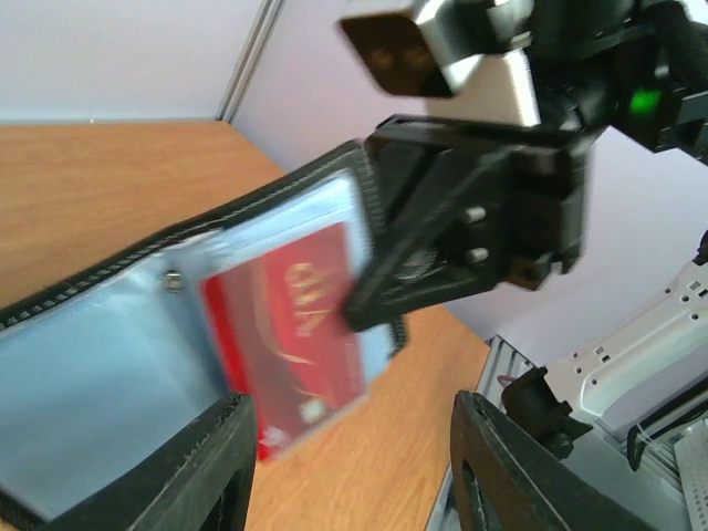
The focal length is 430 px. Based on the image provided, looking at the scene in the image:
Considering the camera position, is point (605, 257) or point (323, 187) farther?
point (605, 257)

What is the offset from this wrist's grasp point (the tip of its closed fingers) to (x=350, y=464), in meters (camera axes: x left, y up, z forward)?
(0.001, -0.176, 0.354)

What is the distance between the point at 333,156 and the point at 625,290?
0.736 m

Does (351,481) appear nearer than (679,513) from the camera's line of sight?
Yes

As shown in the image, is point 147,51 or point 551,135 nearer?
point 551,135

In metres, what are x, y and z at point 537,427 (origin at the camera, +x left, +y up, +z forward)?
(-0.202, -0.178, 0.464)

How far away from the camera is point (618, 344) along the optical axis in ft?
1.440

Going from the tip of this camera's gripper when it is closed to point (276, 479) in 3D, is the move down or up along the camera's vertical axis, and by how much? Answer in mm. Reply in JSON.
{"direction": "down", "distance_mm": 166}

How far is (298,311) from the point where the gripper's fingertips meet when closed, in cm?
5.7

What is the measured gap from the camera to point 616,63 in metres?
0.224

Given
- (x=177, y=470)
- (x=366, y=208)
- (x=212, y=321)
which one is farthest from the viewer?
(x=366, y=208)

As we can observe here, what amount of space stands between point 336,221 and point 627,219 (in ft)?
2.276

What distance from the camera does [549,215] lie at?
0.562 ft

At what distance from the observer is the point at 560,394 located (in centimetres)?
46.1

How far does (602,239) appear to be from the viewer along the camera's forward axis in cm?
70.1

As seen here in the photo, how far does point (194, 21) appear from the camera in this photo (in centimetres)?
71.8

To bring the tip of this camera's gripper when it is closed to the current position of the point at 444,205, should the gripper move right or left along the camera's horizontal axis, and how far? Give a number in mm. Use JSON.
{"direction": "right", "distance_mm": 34}

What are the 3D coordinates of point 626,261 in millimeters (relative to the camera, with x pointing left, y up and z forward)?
(-448, 1, 697)

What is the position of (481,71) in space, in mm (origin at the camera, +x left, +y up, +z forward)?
(-51, 74, 166)

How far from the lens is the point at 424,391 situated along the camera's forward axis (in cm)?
59.8

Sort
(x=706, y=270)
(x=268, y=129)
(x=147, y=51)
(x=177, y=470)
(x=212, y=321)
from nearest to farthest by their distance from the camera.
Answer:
(x=177, y=470), (x=212, y=321), (x=706, y=270), (x=147, y=51), (x=268, y=129)

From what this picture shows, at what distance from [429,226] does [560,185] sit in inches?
2.13

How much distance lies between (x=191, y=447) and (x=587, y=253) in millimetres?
774

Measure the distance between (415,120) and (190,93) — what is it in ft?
2.448

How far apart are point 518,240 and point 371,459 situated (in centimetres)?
36.2

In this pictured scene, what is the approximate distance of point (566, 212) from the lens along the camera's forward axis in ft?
0.547

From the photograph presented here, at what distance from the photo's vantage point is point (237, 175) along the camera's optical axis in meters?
0.765
